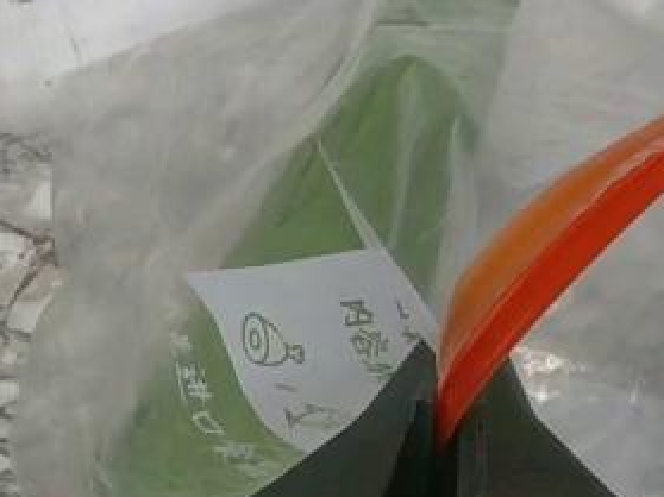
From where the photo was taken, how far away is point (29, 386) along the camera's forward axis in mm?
355

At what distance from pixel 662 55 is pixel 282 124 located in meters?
0.156

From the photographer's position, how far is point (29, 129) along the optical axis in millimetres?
354

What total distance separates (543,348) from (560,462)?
280mm

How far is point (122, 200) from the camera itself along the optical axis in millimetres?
350

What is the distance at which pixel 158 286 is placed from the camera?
330 mm

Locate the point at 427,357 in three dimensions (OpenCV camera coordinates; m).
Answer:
(0.014, 0.015, 0.132)

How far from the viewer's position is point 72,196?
35.4cm

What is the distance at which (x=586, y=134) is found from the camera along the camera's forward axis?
0.357 metres

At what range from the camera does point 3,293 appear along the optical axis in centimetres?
35.4

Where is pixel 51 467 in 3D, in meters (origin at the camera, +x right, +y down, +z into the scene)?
(-0.097, 0.077, 0.350)

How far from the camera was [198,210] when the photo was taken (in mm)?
332

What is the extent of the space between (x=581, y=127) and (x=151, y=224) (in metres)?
0.165

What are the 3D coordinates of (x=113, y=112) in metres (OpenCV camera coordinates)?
(-0.077, -0.049, 0.354)

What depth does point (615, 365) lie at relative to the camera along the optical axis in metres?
0.365

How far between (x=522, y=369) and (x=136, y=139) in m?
0.168
